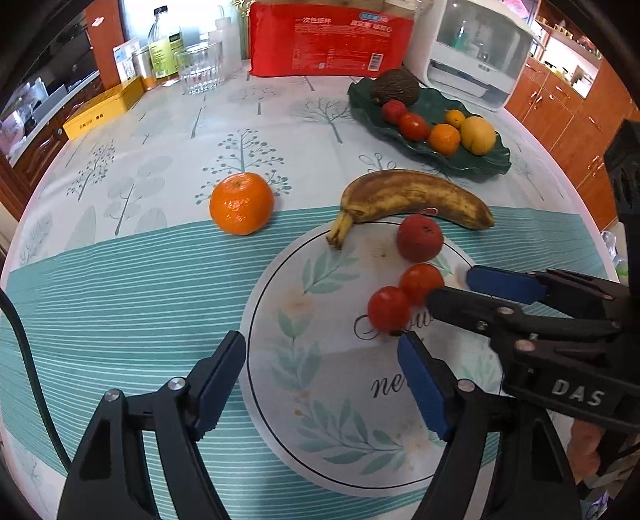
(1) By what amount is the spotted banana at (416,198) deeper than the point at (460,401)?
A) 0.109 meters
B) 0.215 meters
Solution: A)
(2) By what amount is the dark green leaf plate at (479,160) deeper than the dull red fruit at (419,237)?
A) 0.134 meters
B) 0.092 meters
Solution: B)
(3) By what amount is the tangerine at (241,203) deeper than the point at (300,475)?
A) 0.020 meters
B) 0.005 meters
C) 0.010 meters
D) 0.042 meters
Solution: D)
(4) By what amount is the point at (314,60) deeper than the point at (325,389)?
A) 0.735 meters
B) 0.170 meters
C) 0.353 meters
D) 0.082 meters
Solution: B)
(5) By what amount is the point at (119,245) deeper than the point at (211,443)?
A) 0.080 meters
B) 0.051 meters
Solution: B)
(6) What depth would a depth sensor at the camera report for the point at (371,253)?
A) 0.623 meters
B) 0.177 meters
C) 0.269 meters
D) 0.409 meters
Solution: B)
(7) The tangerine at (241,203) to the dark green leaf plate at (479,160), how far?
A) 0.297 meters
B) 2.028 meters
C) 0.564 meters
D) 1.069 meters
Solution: A)
